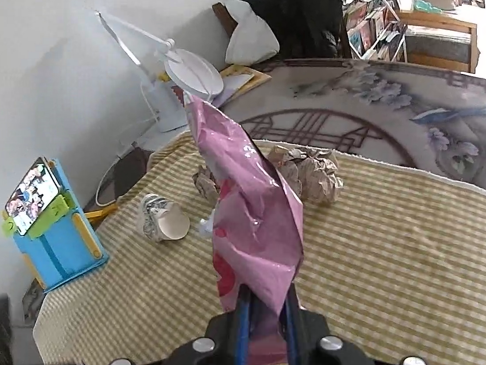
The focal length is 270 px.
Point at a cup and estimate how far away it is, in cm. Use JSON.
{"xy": [163, 222], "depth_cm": 33.8}
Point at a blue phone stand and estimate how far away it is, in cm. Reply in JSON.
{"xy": [56, 233], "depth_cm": 36.4}
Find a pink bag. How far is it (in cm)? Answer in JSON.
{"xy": [256, 219], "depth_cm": 11.1}
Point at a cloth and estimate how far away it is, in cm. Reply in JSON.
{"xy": [424, 255], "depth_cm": 24.0}
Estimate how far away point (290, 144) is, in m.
0.401
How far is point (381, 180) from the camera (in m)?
0.311
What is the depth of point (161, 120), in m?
0.586
